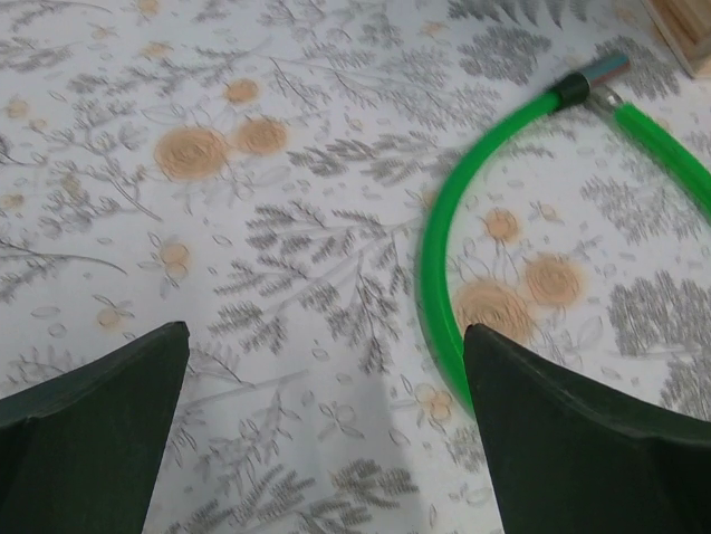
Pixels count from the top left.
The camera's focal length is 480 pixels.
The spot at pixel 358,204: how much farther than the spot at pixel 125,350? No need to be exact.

Looks like 14 centimetres.

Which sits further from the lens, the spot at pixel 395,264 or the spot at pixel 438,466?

The spot at pixel 395,264 is further.

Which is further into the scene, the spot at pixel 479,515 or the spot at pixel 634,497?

The spot at pixel 479,515 is farther.

